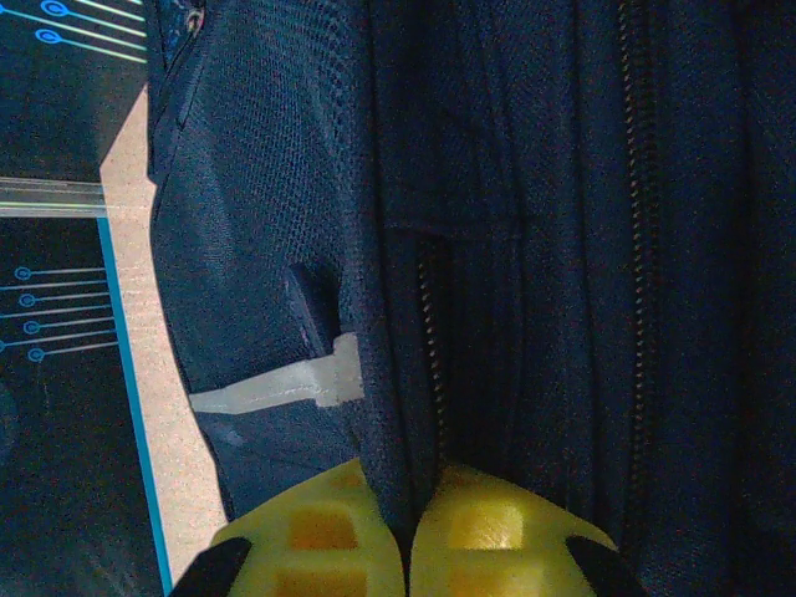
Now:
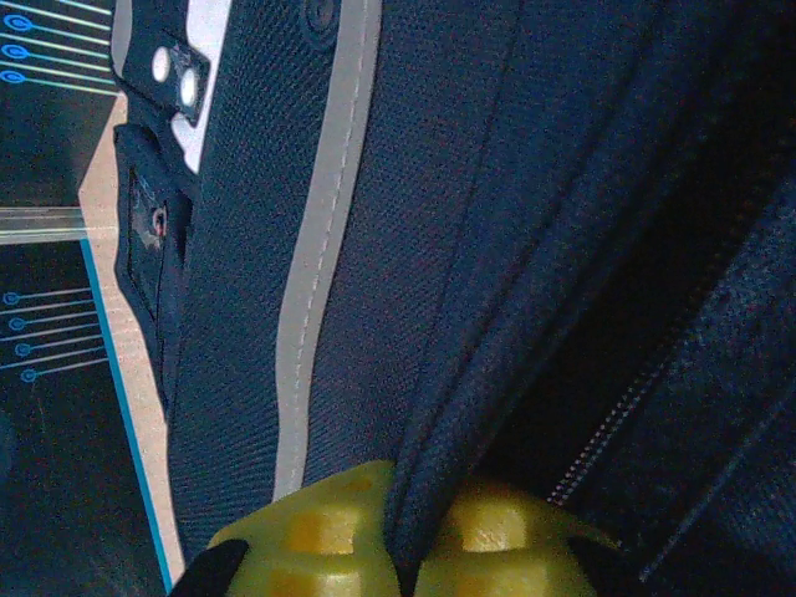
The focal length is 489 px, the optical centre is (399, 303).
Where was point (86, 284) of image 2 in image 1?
[101, 264]
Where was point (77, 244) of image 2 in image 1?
[94, 222]
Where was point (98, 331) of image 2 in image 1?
[110, 313]
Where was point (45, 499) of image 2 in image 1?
[44, 484]
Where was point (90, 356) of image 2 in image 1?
[99, 338]
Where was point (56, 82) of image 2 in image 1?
[91, 45]
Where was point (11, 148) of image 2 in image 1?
[37, 114]
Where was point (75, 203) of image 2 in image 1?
[95, 179]
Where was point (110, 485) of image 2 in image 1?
[111, 474]
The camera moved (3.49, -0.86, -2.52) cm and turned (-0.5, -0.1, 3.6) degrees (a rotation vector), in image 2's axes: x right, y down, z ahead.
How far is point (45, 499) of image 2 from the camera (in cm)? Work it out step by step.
Match in image 1: (44, 484)
Lens distortion: small
Without the rotation = (44, 484) rotated by (0.5, 0.1, -3.6) degrees = (58, 501)
Disparity in x = 58 − 45 = 13 px
Pixels from centre = 58 − 399 = -341 px
Depth = (focal length × move right − pixels from centre × move ahead) / disparity = (489 × 3.49 − (-341) × (-2.52)) / 13 = (1706.61 − 859.32) / 13 = 847.29 / 13 = 65.2 cm
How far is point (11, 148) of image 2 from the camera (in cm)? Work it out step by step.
Match in image 1: (37, 114)
Lens distortion: small
Without the rotation = (37, 114) rotated by (0.5, 0.1, -3.6) degrees = (26, 132)
Disparity in y = 132 − 148 = -16 px
Pixels from centre = 132 − 303 = -171 px
Depth = (focal length × move down − pixels from centre × move ahead) / disparity = (489 × (-0.86) − (-171) × (-2.52)) / (-16) = (-420.54 − 430.92) / (-16) = -851.46 / (-16) = 53.2 cm
